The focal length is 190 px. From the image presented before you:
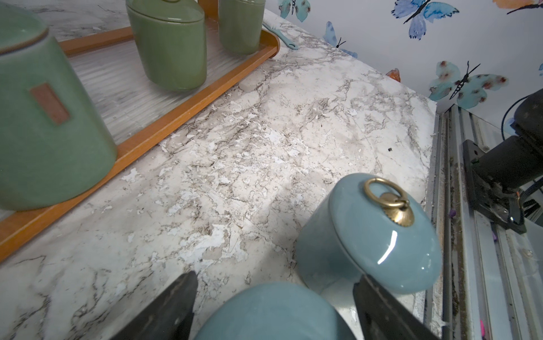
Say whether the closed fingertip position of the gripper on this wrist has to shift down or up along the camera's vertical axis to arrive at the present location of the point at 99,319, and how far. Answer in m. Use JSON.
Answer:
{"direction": "down", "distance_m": 0.034}

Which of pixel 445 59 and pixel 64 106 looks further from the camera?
pixel 445 59

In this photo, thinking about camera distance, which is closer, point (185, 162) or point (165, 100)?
point (185, 162)

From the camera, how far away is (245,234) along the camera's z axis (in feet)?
0.56

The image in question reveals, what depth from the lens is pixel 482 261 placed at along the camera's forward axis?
22.3cm

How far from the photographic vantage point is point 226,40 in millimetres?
312

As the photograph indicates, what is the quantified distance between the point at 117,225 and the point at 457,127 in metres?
0.64

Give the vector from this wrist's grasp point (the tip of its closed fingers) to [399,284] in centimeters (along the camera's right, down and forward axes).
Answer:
(6.4, 0.3, 0.2)

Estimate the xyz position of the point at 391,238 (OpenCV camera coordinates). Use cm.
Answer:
(6.3, 3.3, 10.2)

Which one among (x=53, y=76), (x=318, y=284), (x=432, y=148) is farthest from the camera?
(x=432, y=148)

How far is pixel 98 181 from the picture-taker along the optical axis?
0.14m

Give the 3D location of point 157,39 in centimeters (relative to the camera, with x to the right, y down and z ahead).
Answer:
(-11.6, -12.4, 18.9)

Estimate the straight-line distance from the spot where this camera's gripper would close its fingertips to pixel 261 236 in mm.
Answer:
80

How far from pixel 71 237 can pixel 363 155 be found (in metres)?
0.33

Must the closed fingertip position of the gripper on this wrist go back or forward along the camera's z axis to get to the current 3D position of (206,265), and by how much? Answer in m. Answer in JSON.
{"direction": "forward", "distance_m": 0.054}

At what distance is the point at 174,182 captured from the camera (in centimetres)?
18.5

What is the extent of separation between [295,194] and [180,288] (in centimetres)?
15.0

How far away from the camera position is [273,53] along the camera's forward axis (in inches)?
15.04

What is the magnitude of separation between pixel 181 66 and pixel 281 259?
21.8 centimetres

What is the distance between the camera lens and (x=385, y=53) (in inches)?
22.64

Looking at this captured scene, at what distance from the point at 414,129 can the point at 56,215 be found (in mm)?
515

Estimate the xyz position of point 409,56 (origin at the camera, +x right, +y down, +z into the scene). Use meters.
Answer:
(0.388, -0.313, 0.547)

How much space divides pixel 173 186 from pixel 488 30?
723 mm

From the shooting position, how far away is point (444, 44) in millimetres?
494

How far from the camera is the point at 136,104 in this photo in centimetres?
22.9

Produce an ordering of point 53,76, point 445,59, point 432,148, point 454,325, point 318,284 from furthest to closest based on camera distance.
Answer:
1. point 445,59
2. point 432,148
3. point 454,325
4. point 318,284
5. point 53,76

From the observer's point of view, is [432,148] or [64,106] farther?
[432,148]
